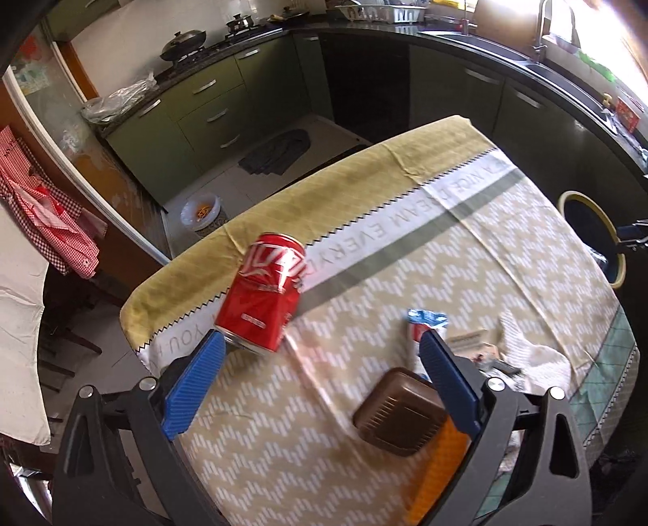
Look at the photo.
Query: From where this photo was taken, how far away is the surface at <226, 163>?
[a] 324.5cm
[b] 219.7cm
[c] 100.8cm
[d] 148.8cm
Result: [d]
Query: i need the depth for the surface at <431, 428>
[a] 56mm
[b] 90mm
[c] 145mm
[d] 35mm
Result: [c]
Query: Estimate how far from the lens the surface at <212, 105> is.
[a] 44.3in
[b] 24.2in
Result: [a]
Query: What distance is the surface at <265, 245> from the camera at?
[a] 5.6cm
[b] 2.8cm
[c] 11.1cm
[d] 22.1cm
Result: [d]
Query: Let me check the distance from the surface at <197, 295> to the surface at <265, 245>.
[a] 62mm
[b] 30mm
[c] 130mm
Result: [c]
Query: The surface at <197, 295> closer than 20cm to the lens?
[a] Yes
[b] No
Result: [b]
